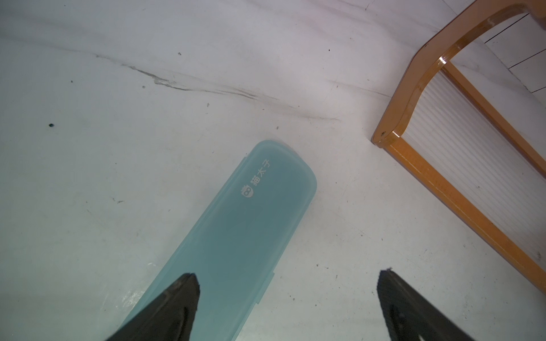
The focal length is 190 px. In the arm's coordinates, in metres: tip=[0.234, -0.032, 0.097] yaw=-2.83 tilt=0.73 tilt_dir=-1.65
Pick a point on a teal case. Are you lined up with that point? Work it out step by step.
Teal case: pixel (230, 250)
Where the gripper would land if lowered straight down: (254, 252)
Offset right in the image ≈ -0.019 m
Offset up in the image ≈ 0.002 m
Image right, in the arm's axes = (cos(yaw), sin(yaw)) = (cos(-2.83), sin(-2.83)) = (-0.952, -0.307)
Image up, in the arm's axes = (-sin(yaw), cos(yaw)) = (0.307, -0.952)
Move = offset right × image right + offset up × image up = -0.019 × (-0.952, -0.307) + 0.002 × (0.307, -0.952) = (0.019, 0.004) m
Goal = tip + move = (0.234, -0.032) + (0.019, 0.004) = (0.253, -0.028) m
Length of the move = √(0.019² + 0.004²) = 0.019 m
Lined up (within 0.02 m)? 0.019 < 0.02, so yes
